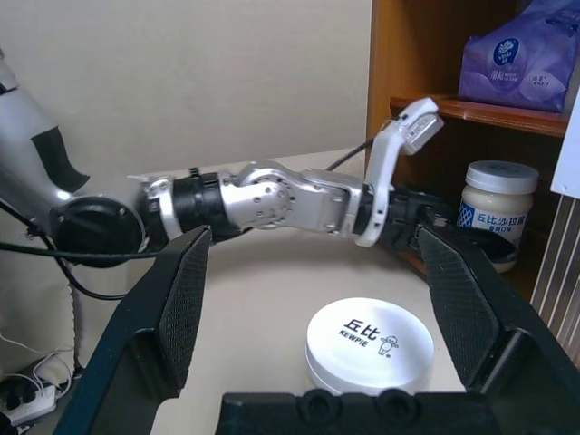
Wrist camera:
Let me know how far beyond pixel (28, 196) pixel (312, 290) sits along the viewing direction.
Approx. 72 mm.
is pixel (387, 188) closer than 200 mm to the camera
No.
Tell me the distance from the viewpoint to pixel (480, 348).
Approx. 72 mm.
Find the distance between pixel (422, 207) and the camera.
Approx. 306 mm.
